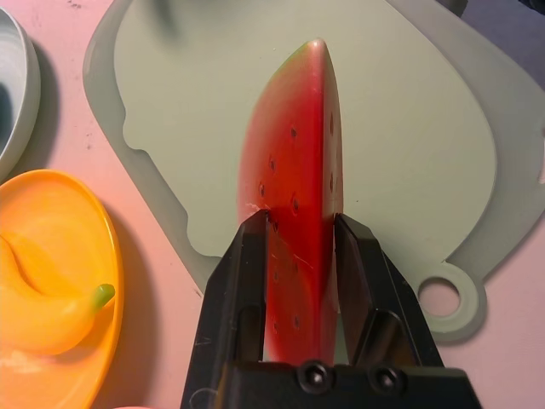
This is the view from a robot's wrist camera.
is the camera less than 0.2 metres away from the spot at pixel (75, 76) no
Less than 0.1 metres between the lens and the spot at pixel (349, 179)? no
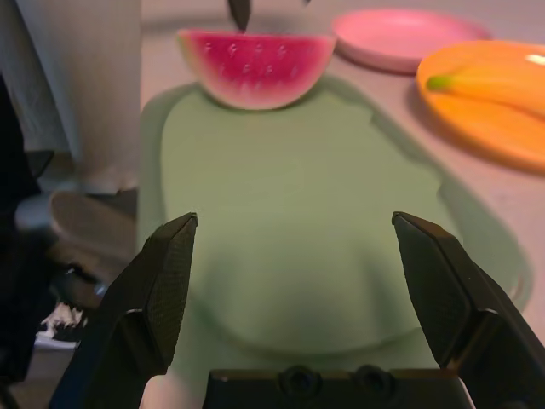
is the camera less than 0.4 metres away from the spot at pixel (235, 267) yes
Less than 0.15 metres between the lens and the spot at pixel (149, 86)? no
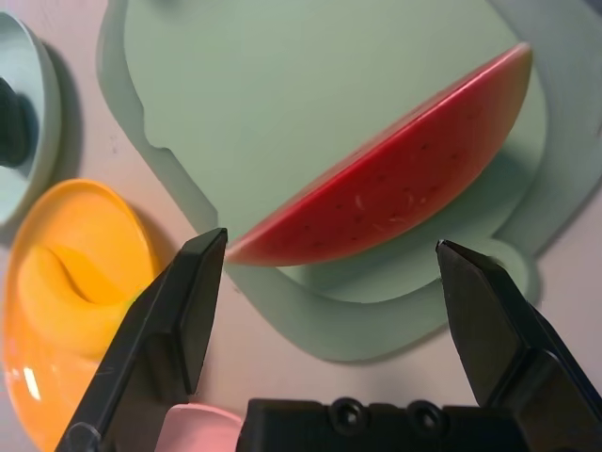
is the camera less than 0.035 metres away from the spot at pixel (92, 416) no
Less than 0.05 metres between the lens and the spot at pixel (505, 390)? no
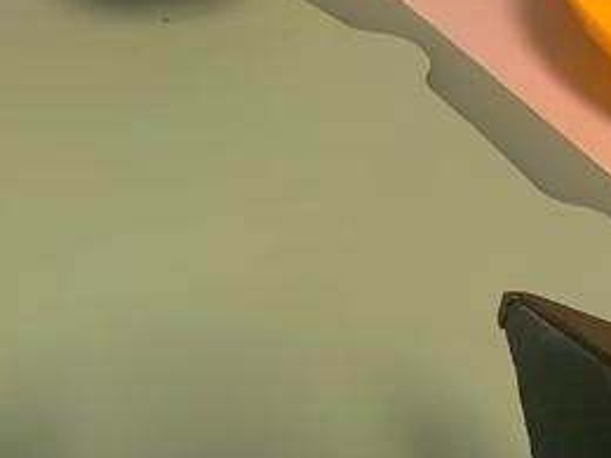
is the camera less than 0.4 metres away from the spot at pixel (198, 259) yes
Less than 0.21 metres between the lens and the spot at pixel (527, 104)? no
